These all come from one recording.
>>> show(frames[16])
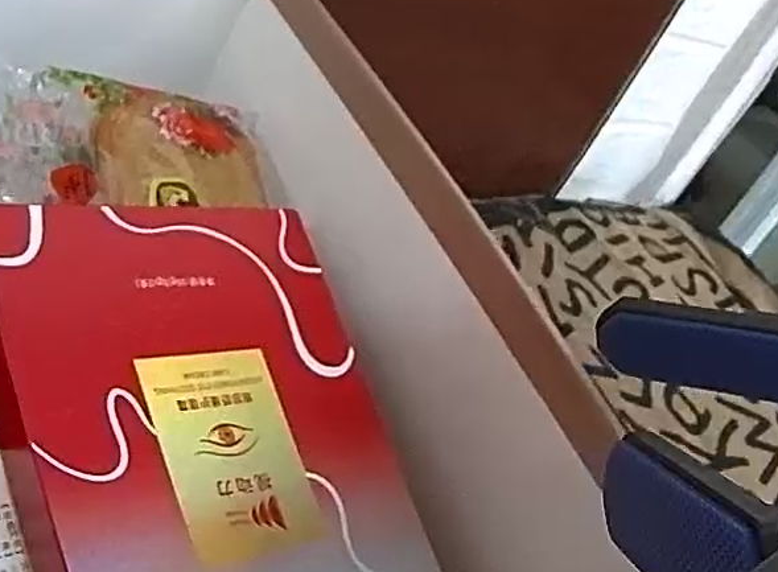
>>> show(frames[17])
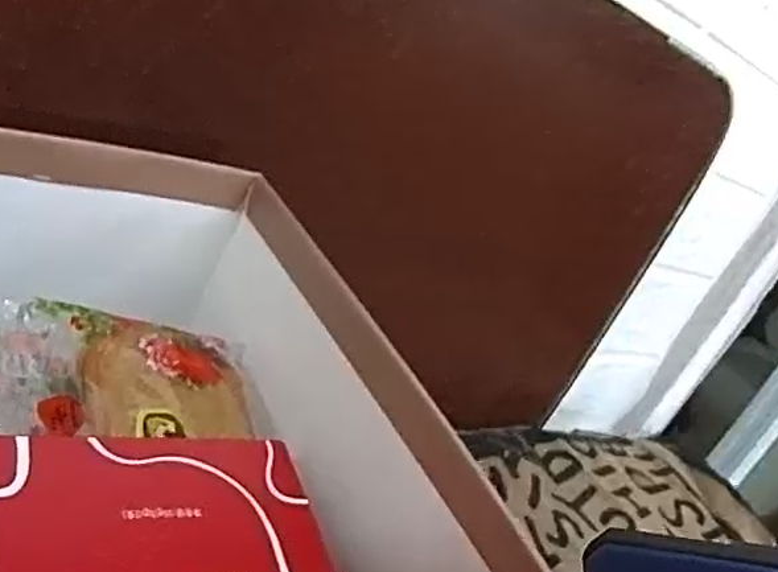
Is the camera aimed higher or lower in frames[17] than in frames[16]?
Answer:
higher
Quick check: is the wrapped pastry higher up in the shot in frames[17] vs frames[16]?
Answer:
no
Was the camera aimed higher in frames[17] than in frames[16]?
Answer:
yes
